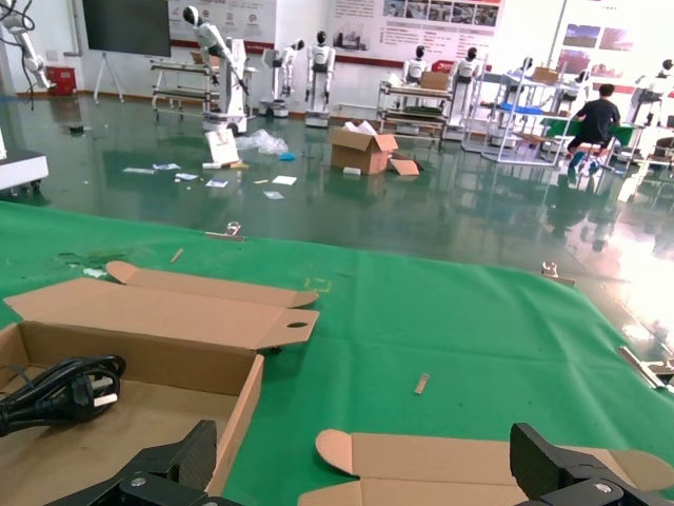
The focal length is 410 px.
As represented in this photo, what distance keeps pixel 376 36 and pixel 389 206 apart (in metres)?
3.273

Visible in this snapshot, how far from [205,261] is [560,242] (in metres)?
3.005

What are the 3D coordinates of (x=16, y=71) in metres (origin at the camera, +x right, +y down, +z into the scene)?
(-4.063, -2.324, 5.137)

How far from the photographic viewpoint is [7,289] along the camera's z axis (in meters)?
0.528

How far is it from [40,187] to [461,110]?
15.352 ft

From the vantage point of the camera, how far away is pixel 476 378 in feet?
1.513

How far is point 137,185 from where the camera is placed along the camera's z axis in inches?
129.49

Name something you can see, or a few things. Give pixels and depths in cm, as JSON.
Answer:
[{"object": "plain lid", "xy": [453, 464], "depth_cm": 35.0}, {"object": "holed box", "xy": [158, 311], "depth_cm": 46.5}]

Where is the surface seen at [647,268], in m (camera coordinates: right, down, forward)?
(2.049, 0.083, 2.715)

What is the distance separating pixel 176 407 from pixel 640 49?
6269 mm

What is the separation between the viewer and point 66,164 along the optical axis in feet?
11.498

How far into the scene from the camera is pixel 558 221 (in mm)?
3431

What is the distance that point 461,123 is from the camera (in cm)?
543.7

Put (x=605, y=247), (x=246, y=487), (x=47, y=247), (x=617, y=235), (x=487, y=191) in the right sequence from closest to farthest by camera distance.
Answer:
1. (x=246, y=487)
2. (x=47, y=247)
3. (x=605, y=247)
4. (x=617, y=235)
5. (x=487, y=191)

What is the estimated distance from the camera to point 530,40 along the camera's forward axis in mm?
5063

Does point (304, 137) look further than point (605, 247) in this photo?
Yes

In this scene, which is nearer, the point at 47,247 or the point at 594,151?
the point at 47,247

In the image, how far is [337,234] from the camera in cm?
282.1
